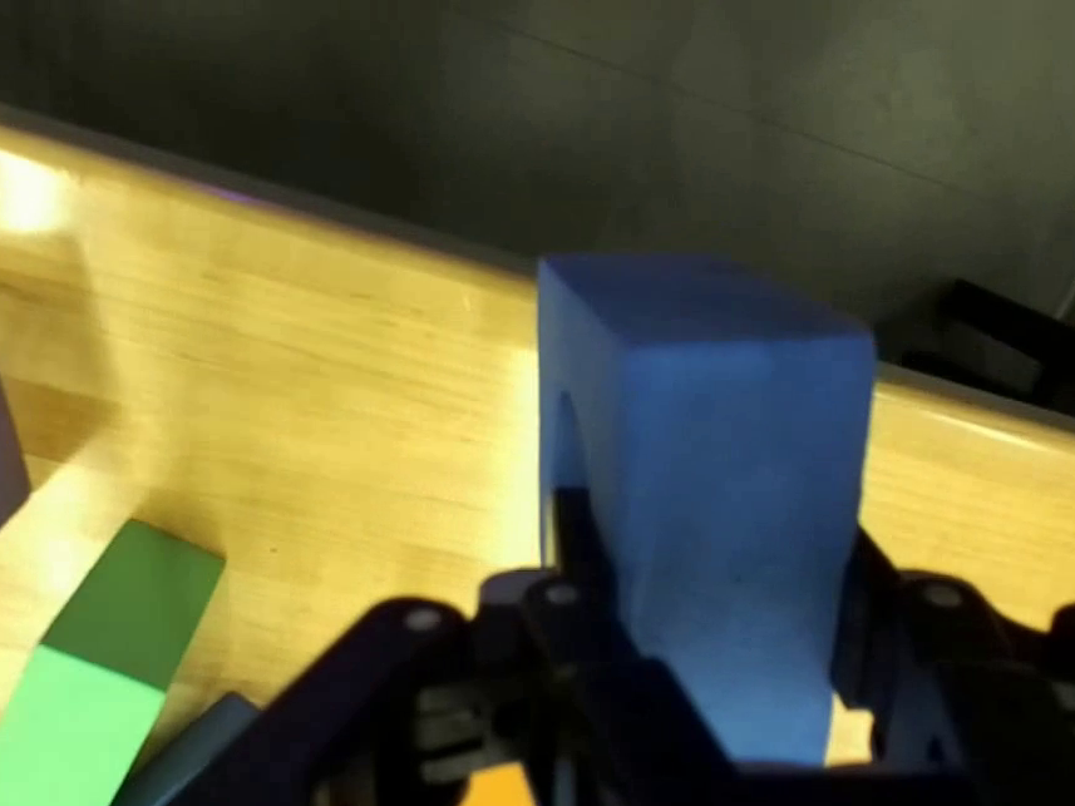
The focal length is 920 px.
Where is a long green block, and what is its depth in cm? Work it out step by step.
Pixel: (98, 675)
Endpoints: (10, 701), (134, 758)
Apparent span = √((134 - 10)² + (758 - 701)²) = 136 px
True span ≈ 3.6 cm
Depth = focal length × true span / apparent span = 920 × 3.6 / 136 = 24.4 cm
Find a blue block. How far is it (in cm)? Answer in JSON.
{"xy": [706, 371], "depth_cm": 12.5}
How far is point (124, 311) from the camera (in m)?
0.285
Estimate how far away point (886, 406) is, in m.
0.315
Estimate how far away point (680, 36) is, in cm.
120.7
